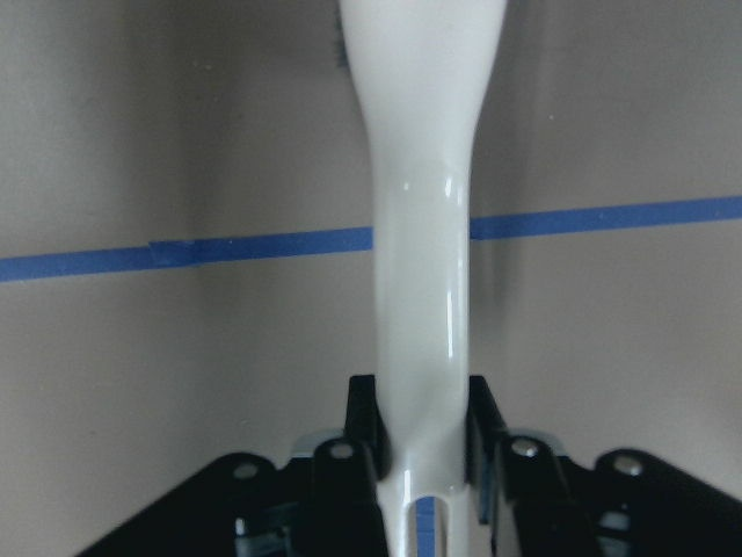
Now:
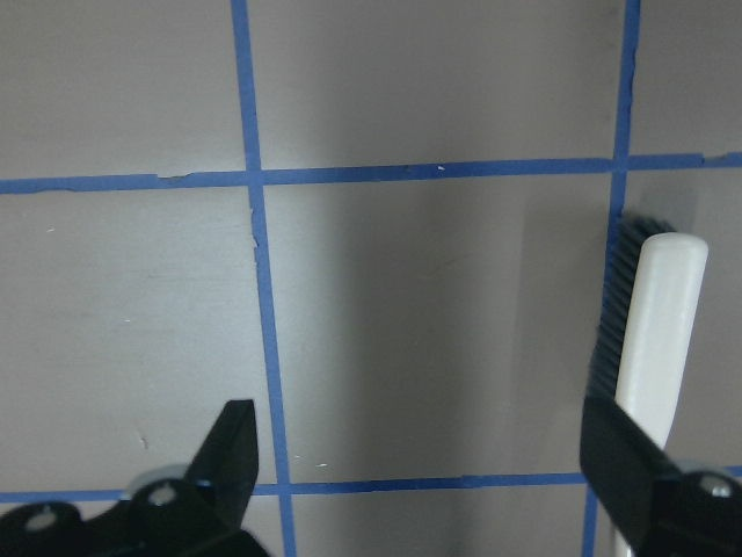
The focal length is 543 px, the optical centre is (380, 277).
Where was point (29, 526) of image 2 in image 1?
on the gripper
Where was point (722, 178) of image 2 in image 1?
out of view
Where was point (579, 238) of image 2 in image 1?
out of view
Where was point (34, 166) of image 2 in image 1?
out of view
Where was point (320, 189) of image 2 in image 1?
out of view
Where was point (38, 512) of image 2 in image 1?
on the gripper
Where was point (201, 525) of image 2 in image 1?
on the gripper
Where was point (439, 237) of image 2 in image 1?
out of view
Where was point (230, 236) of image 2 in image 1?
out of view
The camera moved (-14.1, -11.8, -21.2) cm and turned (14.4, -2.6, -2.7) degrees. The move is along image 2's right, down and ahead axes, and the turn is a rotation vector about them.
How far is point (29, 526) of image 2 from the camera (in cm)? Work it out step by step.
Match in image 1: it moves with the camera, so can't triangulate
Estimated depth ≈ 9.0 cm
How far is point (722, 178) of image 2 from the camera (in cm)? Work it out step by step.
Match in image 1: out of view, so can't triangulate
Estimated depth ≈ 36.1 cm
